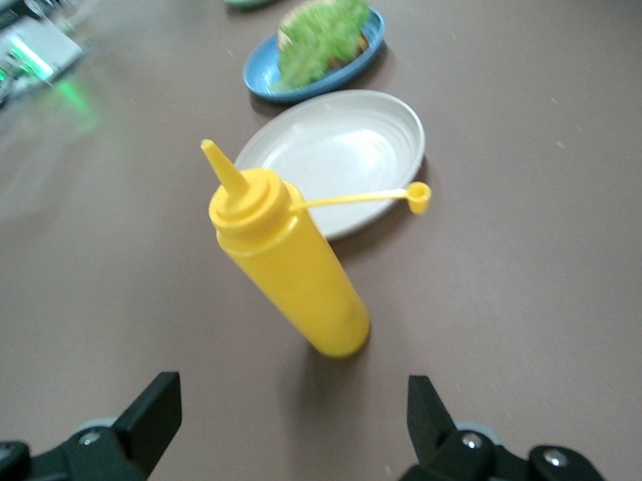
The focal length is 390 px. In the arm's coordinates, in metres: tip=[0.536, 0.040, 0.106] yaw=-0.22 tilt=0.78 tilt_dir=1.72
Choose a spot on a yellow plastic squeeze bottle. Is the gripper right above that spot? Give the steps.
Yellow plastic squeeze bottle: at (273, 239)
Going straight down, the gripper lands at: (363, 424)
Error right in the picture ≈ -0.002 m
Error up in the picture ≈ 0.056 m
Picture right, in the arm's axes = (cos(yaw), sin(yaw)) = (cos(-0.22), sin(-0.22)) = (0.976, -0.218)
Picture up, in the arm's axes = (-sin(yaw), cos(yaw)) = (0.218, 0.976)
Move = error right × picture right + error up × picture up = -0.002 × (0.976, -0.218) + 0.056 × (0.218, 0.976) = (0.010, 0.055) m
Target = tip + move = (0.536, 0.040) + (0.010, 0.055) = (0.546, 0.095) m
Distance to move = √(0.010² + 0.055²) = 0.056 m
Lined up (within 0.02 m)? 0.056 ≥ 0.02, so no
